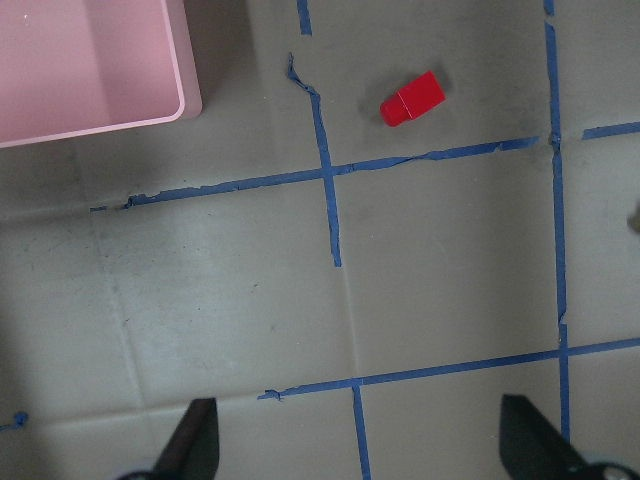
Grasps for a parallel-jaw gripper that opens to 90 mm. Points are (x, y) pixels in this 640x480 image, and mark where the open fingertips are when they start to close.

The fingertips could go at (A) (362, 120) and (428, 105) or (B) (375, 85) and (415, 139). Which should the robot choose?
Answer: B

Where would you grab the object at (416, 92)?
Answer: [[394, 79], [421, 126]]

